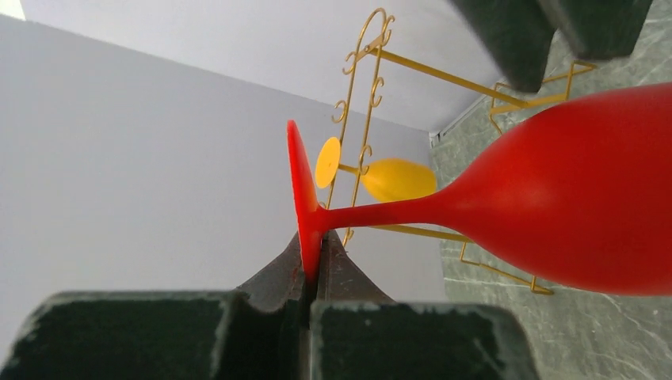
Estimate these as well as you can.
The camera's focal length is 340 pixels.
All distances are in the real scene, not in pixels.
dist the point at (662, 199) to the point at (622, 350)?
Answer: 17.4 in
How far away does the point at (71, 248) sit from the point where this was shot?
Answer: 20.3 in
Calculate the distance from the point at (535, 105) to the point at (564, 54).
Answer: 3.5 in
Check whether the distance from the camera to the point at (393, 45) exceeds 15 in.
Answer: yes
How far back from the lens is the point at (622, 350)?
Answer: 15.9 in
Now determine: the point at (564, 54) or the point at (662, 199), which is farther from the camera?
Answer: the point at (564, 54)
